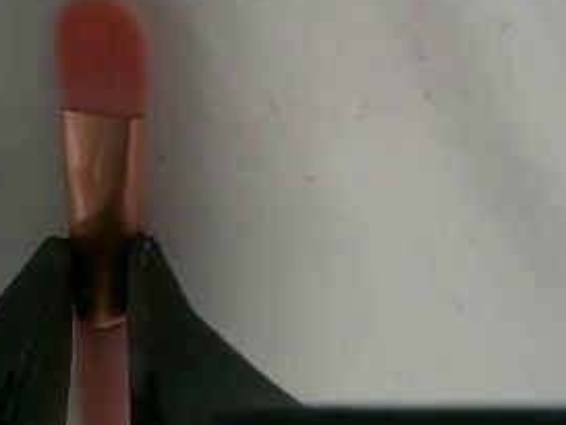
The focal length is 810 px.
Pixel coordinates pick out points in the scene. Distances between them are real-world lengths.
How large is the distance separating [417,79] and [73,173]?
0.057 meters

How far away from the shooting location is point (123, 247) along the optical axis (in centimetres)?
13.9

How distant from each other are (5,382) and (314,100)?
7.1 cm

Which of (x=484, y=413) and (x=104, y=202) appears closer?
(x=484, y=413)

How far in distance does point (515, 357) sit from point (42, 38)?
0.105 m

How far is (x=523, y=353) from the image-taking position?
162 millimetres

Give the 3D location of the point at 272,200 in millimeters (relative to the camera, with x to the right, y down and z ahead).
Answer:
(-2, -2, 142)

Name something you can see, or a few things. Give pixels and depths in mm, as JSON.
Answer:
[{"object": "slim coral-pink makeup brush", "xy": [100, 102], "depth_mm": 127}]

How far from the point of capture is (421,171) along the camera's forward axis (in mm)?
141

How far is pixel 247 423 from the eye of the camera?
0.034 m

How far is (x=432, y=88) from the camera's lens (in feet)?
0.436

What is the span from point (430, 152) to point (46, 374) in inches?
2.85

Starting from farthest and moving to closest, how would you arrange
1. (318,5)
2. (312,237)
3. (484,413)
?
(312,237) → (318,5) → (484,413)

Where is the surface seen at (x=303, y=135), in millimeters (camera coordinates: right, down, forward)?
(3, -13, 136)

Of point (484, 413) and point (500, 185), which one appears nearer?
point (484, 413)

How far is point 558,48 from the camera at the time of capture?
131 mm

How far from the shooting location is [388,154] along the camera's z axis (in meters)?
0.139

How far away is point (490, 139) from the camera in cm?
13.9
